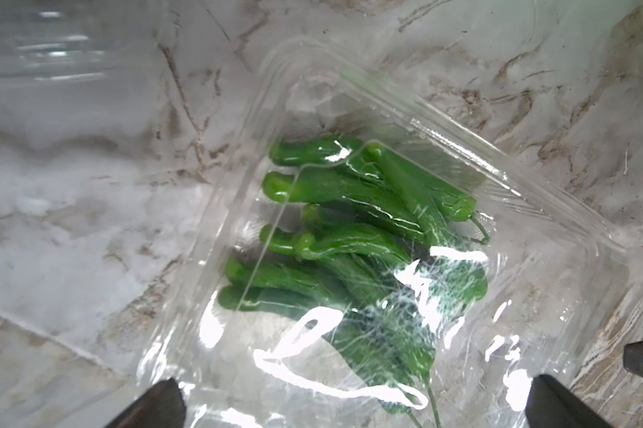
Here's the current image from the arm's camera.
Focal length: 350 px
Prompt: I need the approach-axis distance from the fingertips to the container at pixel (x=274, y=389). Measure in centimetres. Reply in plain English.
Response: About 6.8 cm along the axis.

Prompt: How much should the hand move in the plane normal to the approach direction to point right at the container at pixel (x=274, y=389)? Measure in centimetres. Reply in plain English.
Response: Shift 4.7 cm to the left and 9.3 cm down.

